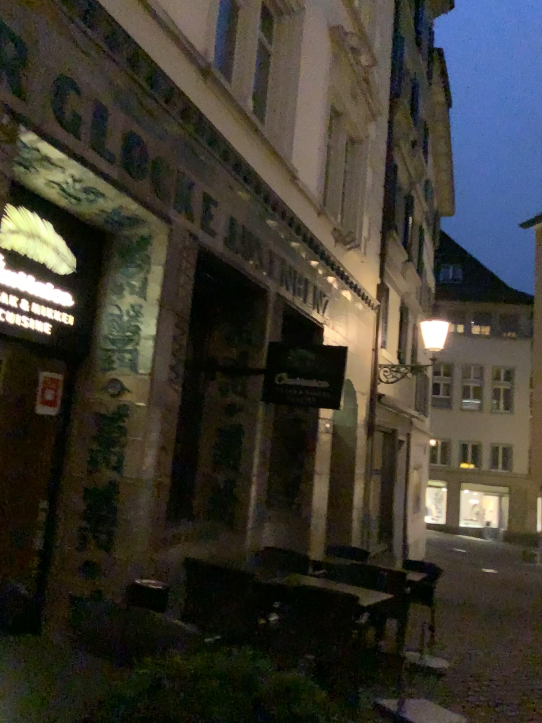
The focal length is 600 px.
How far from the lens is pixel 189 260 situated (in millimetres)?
4707

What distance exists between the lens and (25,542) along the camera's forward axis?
4402 mm

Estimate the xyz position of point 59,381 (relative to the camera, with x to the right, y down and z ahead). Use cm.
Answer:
(-154, 20, 437)

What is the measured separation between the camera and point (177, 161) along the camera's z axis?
179 inches

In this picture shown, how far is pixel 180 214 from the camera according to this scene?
4.59 m

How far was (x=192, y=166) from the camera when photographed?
4711mm

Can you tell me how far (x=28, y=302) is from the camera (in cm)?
379

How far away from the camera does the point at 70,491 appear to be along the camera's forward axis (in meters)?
4.20

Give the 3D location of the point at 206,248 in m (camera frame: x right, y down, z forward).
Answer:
(-0.52, -0.86, 4.88)

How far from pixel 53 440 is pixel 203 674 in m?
3.34

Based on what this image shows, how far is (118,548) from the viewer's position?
4.17 metres

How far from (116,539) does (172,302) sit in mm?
1734

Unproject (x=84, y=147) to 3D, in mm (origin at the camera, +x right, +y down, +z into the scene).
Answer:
(-1121, -1251, 3609)

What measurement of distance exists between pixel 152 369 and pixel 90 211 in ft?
3.74

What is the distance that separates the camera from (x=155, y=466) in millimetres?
4203
